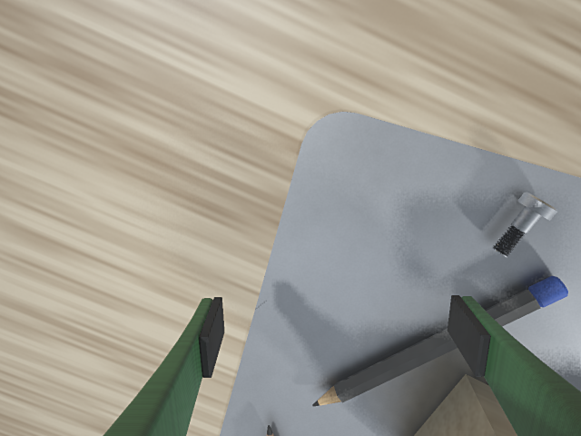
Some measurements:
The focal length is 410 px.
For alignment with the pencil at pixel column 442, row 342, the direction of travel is right.
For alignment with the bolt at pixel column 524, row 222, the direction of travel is right.
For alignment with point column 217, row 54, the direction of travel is left.
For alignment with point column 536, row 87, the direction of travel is right.
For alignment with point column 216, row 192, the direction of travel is left.
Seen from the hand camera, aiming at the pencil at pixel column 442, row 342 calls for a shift down.
